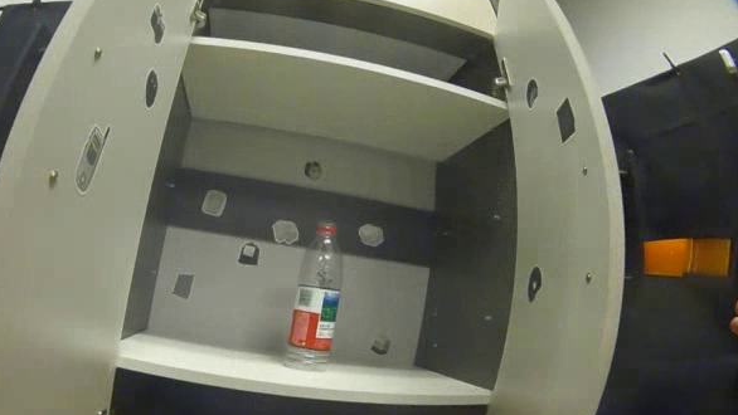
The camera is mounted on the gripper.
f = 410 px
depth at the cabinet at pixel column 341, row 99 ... 59 centimeters
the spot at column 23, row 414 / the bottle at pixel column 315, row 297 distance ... 39 centimeters
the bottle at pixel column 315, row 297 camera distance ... 51 centimeters
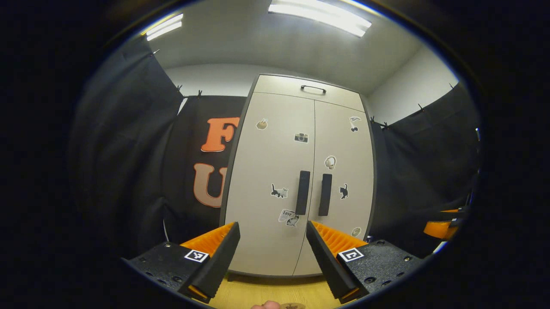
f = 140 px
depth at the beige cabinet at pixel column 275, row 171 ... 40 centimeters
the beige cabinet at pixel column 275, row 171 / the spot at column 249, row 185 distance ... 9 centimeters
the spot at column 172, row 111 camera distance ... 79 centimeters
